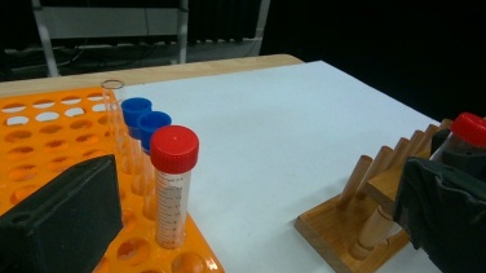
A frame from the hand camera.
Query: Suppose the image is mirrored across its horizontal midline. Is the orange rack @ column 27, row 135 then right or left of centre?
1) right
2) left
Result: 2) left
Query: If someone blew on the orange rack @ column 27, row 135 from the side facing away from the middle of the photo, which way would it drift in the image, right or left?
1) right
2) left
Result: 1) right
